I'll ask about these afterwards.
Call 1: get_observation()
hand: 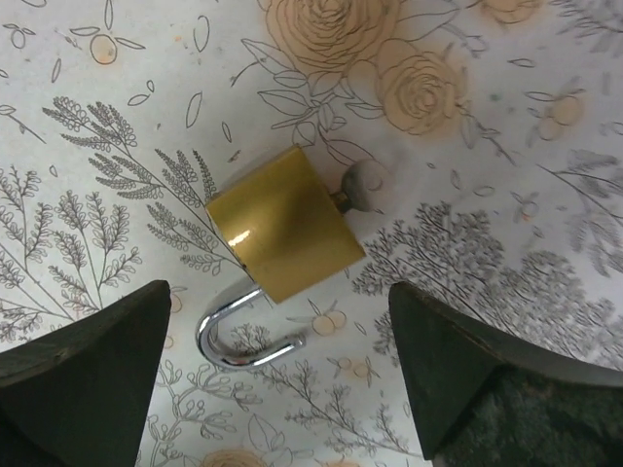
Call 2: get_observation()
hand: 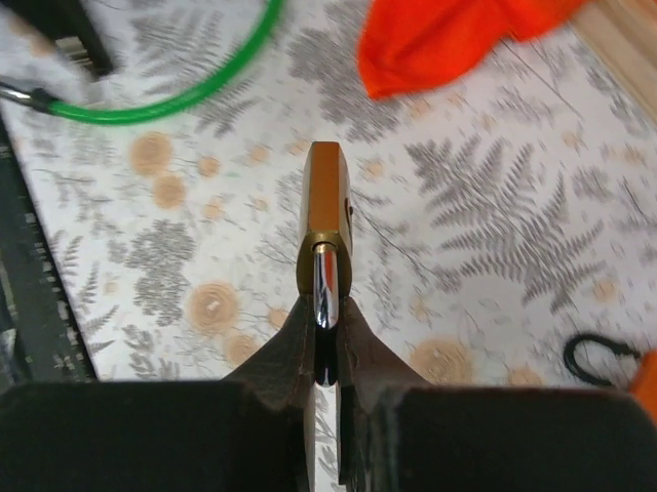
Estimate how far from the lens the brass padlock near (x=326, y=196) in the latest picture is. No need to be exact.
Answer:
Approximately 132 millimeters.
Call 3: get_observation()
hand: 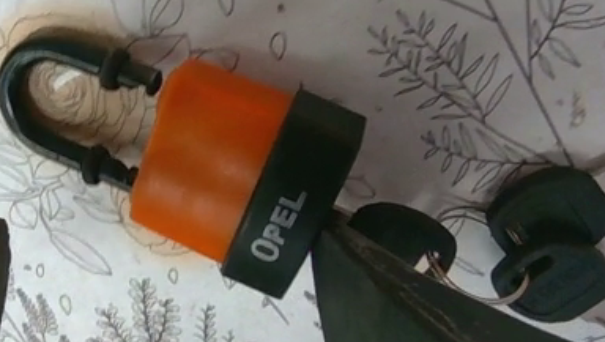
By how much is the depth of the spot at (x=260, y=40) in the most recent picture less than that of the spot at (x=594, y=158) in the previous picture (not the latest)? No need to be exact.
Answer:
155 millimeters.
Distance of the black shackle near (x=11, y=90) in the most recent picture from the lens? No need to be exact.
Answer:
Approximately 159 millimeters.
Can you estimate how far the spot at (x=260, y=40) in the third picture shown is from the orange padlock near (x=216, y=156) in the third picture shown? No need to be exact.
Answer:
Approximately 30 millimeters.
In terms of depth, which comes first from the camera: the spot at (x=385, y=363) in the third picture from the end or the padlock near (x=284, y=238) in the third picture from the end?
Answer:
The padlock near (x=284, y=238) in the third picture from the end.
